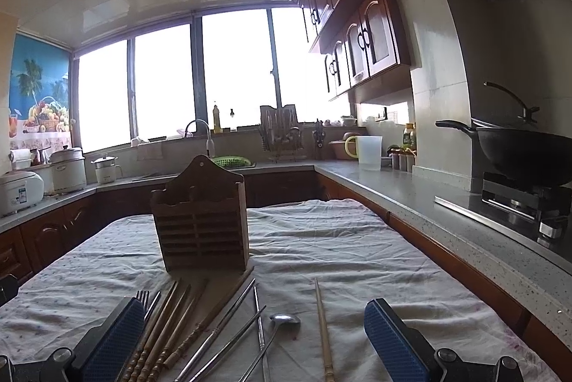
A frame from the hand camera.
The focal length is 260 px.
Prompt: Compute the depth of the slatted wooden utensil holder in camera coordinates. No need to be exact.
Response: 40 centimetres

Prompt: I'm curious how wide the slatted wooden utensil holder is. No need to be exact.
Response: 15 centimetres

